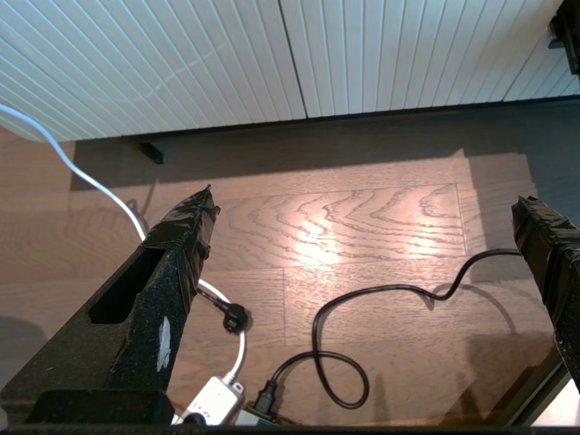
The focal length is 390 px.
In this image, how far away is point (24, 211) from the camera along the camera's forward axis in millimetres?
789

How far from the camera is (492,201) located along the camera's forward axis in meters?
0.65

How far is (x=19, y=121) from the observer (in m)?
0.60

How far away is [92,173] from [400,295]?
608 millimetres

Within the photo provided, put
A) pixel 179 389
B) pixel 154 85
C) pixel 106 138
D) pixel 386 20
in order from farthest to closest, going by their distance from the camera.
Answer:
pixel 106 138 > pixel 179 389 > pixel 154 85 > pixel 386 20

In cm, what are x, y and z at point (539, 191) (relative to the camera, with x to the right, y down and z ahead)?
(43.2, -4.6, 63.8)

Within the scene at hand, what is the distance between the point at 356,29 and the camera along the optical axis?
0.44 m

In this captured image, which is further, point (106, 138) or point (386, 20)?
point (106, 138)

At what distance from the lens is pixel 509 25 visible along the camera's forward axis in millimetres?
427

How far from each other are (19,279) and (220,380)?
0.44 m

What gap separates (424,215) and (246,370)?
393 mm

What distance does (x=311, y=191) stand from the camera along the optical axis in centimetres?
70.8

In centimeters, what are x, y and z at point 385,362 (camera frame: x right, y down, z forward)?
(15.1, 22.9, 60.6)

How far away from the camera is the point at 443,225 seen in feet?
2.15

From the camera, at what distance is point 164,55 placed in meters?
0.48

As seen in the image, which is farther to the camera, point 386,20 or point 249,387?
point 249,387

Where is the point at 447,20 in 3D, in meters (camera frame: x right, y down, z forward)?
(0.176, -0.219, 0.423)

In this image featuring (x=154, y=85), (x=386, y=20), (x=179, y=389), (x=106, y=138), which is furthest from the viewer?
(x=106, y=138)

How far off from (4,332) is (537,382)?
0.89m

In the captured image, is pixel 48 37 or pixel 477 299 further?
pixel 477 299

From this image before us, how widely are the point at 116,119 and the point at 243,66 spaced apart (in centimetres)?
23.2

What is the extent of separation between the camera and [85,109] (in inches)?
23.00

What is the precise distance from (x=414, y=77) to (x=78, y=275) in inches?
25.78
